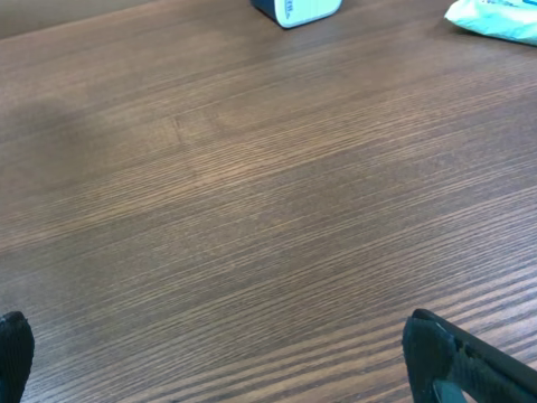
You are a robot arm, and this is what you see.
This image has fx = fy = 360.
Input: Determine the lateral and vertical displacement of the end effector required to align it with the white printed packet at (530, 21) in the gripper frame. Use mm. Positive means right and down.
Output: (+282, -76)
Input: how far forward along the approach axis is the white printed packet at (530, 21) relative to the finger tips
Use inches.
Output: 11.7
